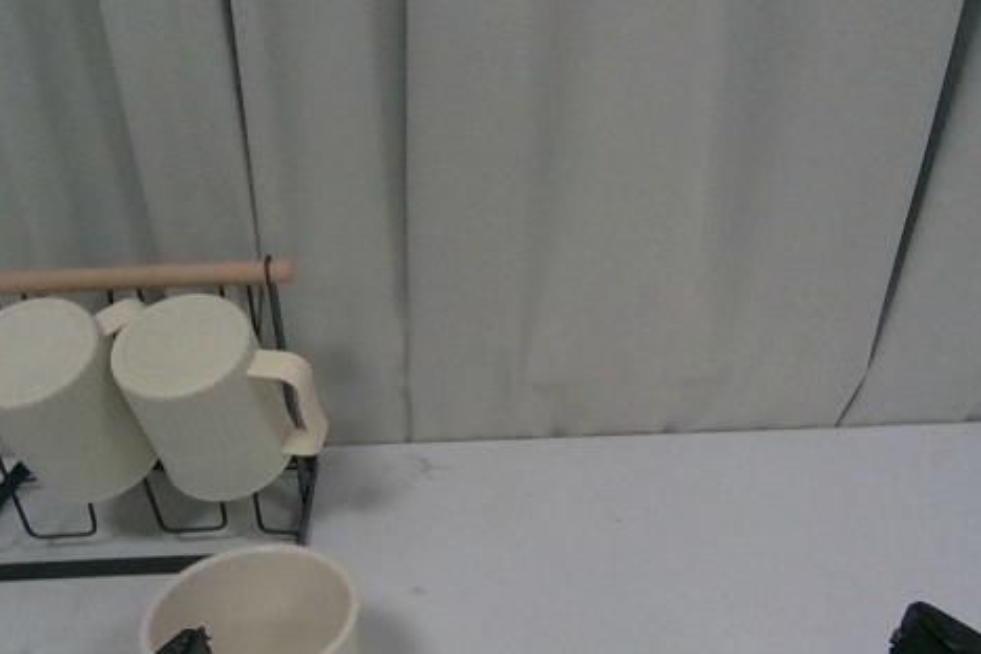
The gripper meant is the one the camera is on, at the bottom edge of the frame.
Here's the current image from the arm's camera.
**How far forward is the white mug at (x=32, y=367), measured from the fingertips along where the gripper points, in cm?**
31.0 cm

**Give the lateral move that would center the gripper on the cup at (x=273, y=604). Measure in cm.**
Left 9.5 cm

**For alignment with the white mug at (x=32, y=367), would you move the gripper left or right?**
Left

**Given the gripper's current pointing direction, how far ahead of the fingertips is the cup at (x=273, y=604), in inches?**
9.4 in

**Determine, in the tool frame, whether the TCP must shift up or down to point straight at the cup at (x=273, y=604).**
Down

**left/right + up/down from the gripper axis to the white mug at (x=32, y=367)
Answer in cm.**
Left 22.2 cm, then down 10.8 cm

